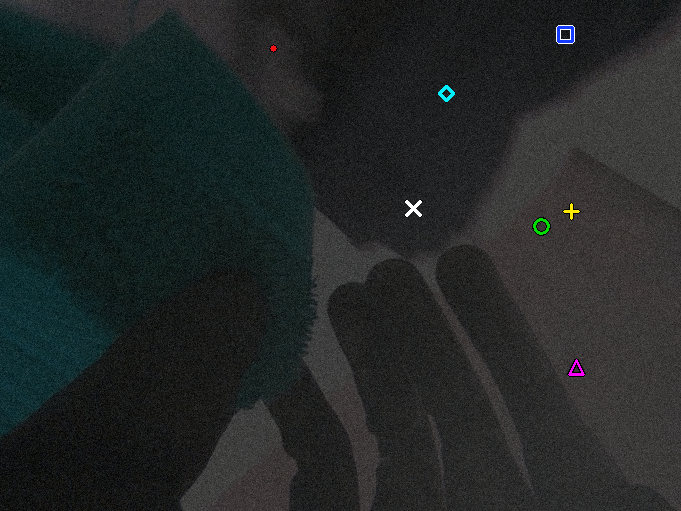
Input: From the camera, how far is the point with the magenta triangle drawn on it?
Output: about 54.7 centimetres
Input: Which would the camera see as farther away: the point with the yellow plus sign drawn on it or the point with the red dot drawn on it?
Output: the point with the yellow plus sign drawn on it
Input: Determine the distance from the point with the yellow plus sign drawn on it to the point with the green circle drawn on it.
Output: about 4.4 centimetres
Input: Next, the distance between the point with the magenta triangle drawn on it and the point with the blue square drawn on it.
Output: about 39.4 centimetres
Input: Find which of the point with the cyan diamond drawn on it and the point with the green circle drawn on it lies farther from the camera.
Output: the point with the green circle drawn on it
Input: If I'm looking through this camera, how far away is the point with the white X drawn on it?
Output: about 32.0 centimetres
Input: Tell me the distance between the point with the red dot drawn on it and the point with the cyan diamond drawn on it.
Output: about 11.0 centimetres
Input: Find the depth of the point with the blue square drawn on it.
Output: about 30.6 centimetres
